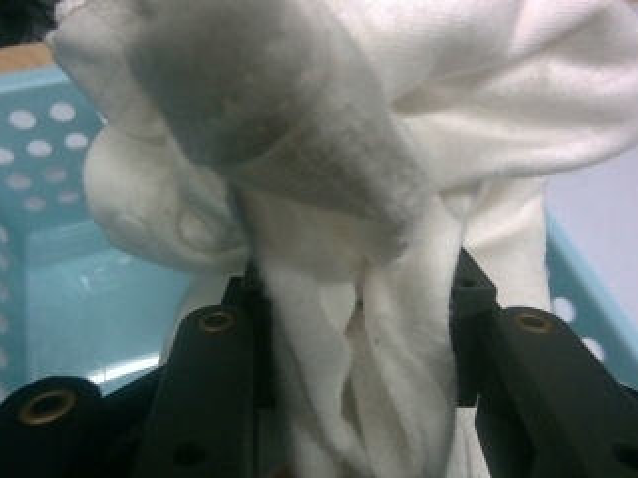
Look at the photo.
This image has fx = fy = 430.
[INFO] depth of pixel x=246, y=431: 0.05 m
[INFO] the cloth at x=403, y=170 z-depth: 0.07 m
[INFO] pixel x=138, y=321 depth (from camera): 0.20 m
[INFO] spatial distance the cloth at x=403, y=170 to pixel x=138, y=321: 0.17 m
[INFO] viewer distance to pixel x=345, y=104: 0.06 m
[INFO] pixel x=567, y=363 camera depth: 0.06 m
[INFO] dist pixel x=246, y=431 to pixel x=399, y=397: 0.03 m
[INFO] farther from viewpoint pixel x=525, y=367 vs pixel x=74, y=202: pixel x=74, y=202
